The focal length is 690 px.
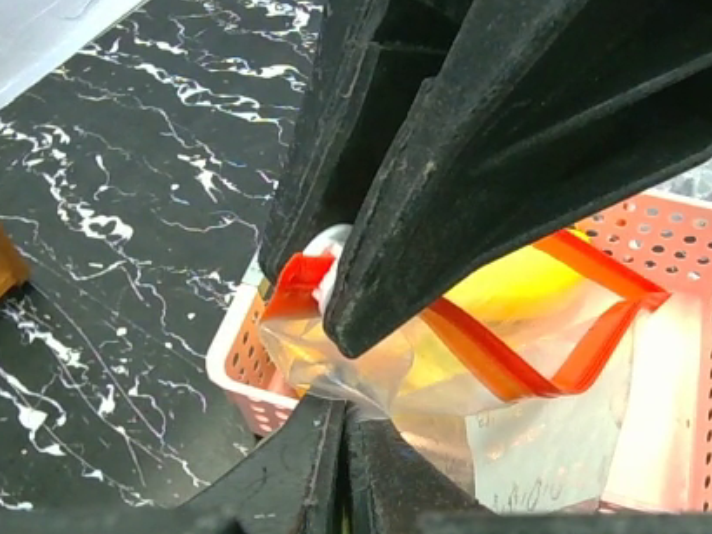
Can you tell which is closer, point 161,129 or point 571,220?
point 571,220

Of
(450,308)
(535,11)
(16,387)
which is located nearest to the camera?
(535,11)

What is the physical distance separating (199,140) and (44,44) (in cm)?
19.3

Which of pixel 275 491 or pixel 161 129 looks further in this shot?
pixel 161 129

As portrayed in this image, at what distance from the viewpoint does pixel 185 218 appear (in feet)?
1.736

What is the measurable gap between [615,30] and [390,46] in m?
0.034

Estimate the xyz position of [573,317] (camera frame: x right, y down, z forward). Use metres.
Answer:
(0.068, 0.016, 0.214)

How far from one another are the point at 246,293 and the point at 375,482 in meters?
0.307

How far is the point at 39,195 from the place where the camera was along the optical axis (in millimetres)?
545

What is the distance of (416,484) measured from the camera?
8.7cm

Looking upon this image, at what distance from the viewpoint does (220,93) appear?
61.7cm

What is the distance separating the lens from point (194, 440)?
16.54 inches

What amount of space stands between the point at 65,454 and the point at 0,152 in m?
0.291

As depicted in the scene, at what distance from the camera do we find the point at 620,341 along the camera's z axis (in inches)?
8.24

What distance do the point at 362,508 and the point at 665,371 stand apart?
1.364ft

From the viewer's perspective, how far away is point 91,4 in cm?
67.0

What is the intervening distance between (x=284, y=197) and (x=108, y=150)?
1.661ft

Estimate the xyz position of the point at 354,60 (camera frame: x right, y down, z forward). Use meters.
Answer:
(0.000, -0.031, 0.103)

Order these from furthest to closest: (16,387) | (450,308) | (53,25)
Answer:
(53,25) → (16,387) → (450,308)

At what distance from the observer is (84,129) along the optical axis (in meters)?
0.590

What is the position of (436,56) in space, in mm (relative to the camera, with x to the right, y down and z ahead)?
(13, -34, 112)

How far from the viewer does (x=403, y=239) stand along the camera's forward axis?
0.334ft

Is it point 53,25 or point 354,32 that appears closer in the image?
point 354,32
